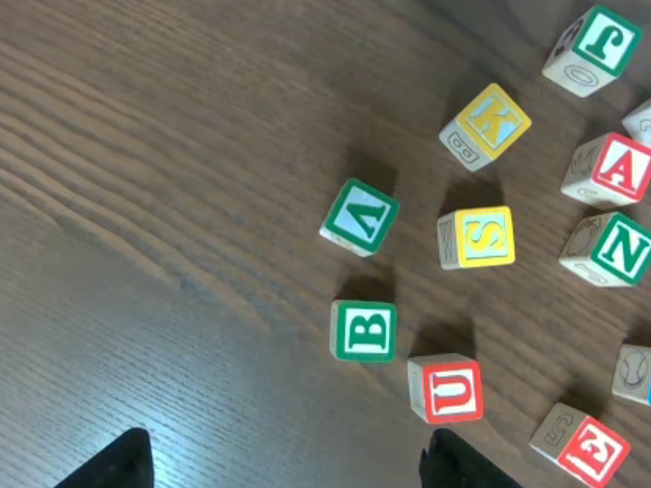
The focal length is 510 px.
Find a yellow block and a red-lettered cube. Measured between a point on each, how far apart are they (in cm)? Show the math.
Yellow block: pixel (494, 121), depth ≈ 26.4 cm
Red-lettered cube: pixel (596, 451), depth ≈ 26.2 cm
Difference in the image plane ≈ 17.9 cm
Depth difference = 26.4 - 26.2 = 0.2 cm
Distance = √(difference in the image plane² + depth difference²) = √(17.9² + 0.2²) = 17.9 cm
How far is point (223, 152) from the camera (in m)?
0.291
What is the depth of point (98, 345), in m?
0.288
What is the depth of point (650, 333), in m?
0.294
